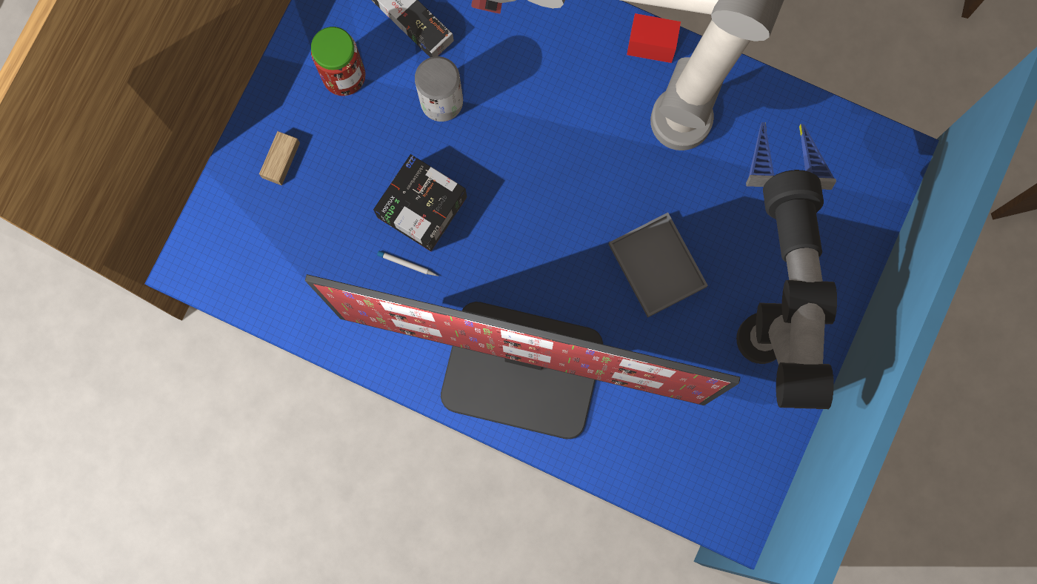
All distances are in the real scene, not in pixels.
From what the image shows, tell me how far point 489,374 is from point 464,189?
0.278 meters

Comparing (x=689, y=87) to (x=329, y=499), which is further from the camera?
(x=329, y=499)

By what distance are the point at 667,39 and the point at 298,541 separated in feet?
4.158

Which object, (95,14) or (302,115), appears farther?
(302,115)

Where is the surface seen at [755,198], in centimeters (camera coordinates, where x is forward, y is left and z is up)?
(213.4, -36.3, 14.3)

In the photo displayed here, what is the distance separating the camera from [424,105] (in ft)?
6.891

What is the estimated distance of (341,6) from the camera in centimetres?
218.6

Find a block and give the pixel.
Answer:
(279, 158)

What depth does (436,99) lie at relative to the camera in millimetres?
2038

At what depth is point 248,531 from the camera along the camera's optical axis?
108.46 inches

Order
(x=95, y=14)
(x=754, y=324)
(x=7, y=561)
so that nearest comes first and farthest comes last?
(x=95, y=14) < (x=754, y=324) < (x=7, y=561)

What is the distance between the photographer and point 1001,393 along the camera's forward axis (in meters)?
2.792

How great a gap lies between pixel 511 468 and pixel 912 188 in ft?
3.354

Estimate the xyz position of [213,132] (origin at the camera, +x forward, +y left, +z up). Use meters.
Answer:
(2.505, 0.547, 0.286)

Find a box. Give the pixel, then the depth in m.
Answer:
(420, 202), 2.073 m

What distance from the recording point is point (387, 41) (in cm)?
217.6

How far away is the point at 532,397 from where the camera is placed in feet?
6.812

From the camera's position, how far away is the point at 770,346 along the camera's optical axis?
6.578ft

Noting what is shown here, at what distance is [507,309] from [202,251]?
0.473m
